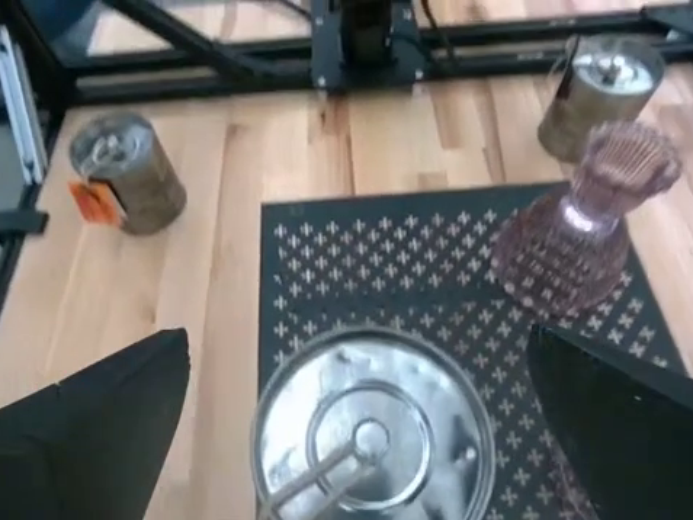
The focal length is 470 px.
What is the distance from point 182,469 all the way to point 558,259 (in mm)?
301

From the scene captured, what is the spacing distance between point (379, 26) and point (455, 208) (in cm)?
29.3

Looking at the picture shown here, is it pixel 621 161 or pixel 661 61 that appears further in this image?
pixel 661 61

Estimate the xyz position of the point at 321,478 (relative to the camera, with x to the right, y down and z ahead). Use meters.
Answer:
(-0.008, 0.067, 0.144)

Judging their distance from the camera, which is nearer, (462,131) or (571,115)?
(571,115)

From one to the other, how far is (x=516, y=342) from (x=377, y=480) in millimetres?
138

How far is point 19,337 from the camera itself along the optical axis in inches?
15.99

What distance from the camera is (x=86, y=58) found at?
560 millimetres

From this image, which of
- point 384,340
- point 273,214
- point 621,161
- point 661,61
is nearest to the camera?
point 384,340

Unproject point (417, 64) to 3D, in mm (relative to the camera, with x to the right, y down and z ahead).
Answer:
(78, -215, 525)

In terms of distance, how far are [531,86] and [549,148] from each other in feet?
0.31

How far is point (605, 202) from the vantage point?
0.687 feet

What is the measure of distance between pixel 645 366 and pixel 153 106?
575mm

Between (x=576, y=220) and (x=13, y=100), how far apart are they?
54.6cm

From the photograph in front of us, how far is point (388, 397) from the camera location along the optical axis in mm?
158

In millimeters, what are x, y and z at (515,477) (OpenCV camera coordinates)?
(78, 101, 223)

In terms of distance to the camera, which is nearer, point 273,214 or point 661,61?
point 273,214

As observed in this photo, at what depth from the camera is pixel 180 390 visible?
0.10m

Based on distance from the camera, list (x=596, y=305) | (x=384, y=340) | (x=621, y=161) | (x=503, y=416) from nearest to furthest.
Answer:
1. (x=384, y=340)
2. (x=621, y=161)
3. (x=503, y=416)
4. (x=596, y=305)

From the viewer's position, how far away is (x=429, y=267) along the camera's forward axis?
0.908 feet

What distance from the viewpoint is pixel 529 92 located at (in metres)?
0.54

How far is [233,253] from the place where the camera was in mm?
443

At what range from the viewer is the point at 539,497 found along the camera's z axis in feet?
0.72
